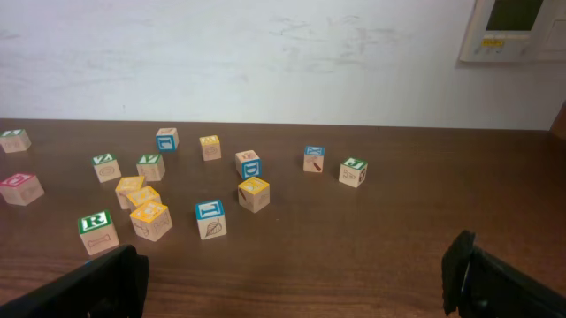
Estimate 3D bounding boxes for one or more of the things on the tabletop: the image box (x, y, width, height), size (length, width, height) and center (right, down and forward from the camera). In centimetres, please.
- wooden alphabet block: [195, 200, 32, 39]; [3.1, 2.5, 3.2]; [-8.4, 7.3, 33.6] cm

